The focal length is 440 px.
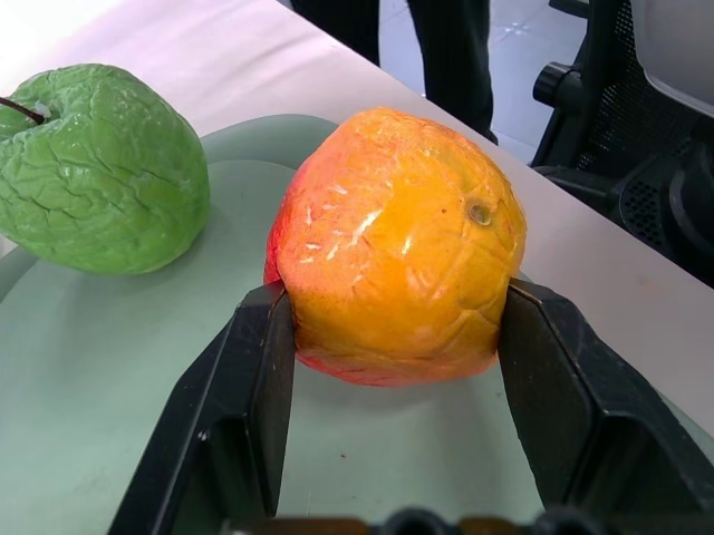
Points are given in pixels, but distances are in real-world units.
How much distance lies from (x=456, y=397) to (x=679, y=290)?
0.241 feet

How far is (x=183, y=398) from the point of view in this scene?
0.065 m

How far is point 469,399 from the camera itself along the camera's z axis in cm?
11.2

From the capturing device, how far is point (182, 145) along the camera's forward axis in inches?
5.71

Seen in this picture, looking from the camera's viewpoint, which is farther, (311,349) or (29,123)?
(29,123)

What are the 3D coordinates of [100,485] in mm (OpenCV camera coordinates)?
(-73, 63, 125)

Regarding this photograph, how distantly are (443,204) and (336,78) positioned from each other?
6.71 inches

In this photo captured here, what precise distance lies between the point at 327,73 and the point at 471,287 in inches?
7.36

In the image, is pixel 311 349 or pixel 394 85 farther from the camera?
pixel 394 85

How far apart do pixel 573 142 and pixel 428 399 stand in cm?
57.8

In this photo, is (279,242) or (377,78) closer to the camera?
(279,242)

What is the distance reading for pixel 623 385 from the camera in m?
0.064

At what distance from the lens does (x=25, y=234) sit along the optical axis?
0.129 m

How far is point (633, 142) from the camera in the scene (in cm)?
51.4

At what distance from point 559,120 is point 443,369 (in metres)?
0.628

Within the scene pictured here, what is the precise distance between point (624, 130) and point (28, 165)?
58.3 cm

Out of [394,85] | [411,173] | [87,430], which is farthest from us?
[394,85]

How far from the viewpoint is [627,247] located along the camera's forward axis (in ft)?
0.447

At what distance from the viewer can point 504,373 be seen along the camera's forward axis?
0.301ft

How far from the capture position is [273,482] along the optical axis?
0.071 metres

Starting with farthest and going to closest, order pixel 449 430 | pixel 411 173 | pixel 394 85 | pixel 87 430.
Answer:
pixel 394 85 → pixel 87 430 → pixel 449 430 → pixel 411 173

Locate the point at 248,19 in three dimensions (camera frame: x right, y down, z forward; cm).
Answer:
(-7.2, -16.7, 29.3)

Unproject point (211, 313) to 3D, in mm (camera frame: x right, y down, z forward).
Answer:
(-49, 15, 148)
